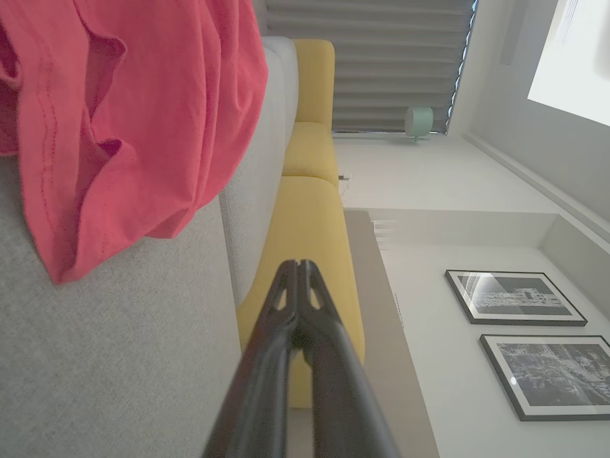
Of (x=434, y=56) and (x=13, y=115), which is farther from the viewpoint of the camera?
(x=434, y=56)

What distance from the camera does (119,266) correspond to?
0.192m

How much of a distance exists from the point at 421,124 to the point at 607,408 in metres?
2.649

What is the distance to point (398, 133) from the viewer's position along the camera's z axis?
12.247 feet

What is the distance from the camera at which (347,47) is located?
332.3cm

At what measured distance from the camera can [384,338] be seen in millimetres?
1183

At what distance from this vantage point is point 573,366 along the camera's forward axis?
135.5 cm

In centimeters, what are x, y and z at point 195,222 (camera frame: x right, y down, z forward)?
(-11.2, -0.6, 31.5)

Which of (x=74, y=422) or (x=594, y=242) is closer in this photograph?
(x=74, y=422)

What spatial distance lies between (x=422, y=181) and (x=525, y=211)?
734 mm

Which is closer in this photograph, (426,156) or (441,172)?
(441,172)

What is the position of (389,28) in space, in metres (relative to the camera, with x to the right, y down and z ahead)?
(0.858, -2.039, 3.234)

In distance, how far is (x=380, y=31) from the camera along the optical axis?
3246mm

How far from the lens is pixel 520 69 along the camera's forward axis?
289.5 cm

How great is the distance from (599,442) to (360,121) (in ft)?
11.048

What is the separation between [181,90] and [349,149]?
10.256ft

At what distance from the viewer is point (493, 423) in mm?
1156

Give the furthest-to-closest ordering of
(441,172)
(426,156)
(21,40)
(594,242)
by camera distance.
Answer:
(426,156) → (441,172) → (594,242) → (21,40)

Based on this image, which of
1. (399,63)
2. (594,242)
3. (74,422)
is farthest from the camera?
(399,63)

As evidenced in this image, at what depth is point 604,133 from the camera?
2.035m

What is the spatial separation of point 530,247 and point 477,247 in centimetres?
39.7

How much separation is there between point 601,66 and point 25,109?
3.060 metres

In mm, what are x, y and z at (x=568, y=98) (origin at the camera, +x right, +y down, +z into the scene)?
(1964, -971, 2328)
